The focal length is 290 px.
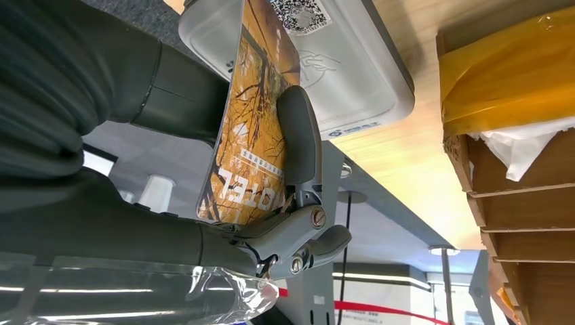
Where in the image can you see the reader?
(346, 68)

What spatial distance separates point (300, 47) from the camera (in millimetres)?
143

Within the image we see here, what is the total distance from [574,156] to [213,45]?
0.561ft

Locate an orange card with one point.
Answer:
[254,135]

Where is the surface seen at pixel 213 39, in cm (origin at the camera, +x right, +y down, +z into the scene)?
(-3.8, -6.5, 14.9)

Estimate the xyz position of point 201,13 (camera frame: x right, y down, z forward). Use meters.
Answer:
(-0.040, -0.073, 0.138)

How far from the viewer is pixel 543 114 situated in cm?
11.2

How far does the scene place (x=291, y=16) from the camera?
0.128 m

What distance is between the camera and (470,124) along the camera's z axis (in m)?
0.127

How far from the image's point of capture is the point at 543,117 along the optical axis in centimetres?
11.2

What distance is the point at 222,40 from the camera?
0.149 m

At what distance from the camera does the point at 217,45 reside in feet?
0.500

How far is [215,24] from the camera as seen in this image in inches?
5.56
